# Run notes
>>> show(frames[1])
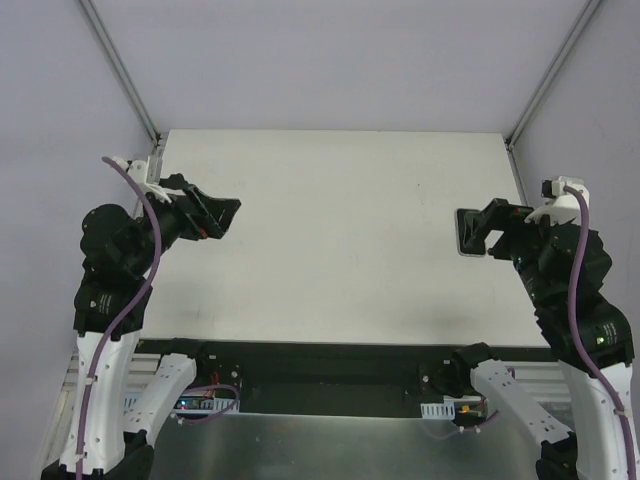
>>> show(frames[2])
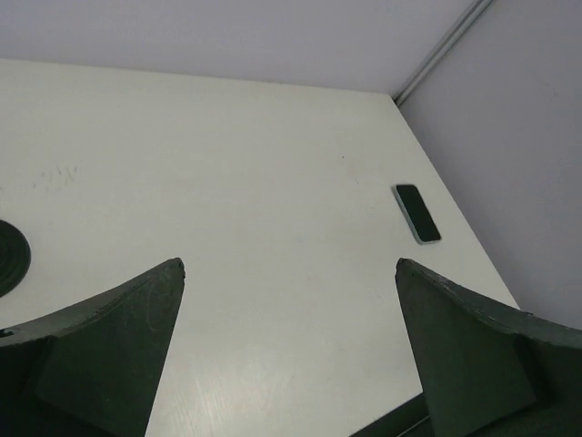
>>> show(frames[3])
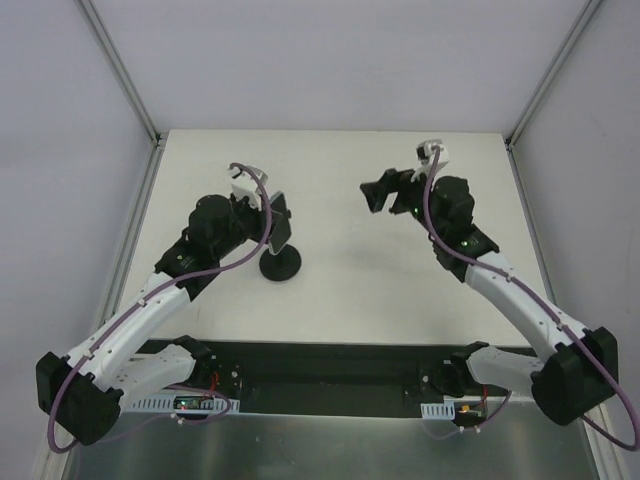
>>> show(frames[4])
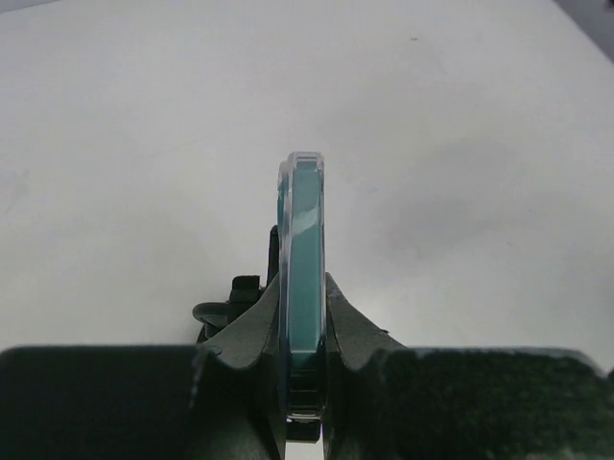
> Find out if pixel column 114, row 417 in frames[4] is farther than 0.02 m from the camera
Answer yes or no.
Yes.
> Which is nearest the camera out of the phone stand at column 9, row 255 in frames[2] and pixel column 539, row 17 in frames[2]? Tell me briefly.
Looks like the phone stand at column 9, row 255 in frames[2].
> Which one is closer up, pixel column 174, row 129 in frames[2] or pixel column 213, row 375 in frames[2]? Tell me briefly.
That would be pixel column 213, row 375 in frames[2].
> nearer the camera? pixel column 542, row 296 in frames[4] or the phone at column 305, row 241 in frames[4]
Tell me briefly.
The phone at column 305, row 241 in frames[4], by the look of it.
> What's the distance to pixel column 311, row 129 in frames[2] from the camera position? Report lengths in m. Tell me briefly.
About 0.783 m from the camera.
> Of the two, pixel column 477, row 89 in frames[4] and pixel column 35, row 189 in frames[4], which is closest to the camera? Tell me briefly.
Pixel column 35, row 189 in frames[4], I think.
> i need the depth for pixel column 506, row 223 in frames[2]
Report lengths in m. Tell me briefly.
Maybe 0.853 m.
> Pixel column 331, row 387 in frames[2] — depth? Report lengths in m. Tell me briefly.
Approximately 0.521 m.
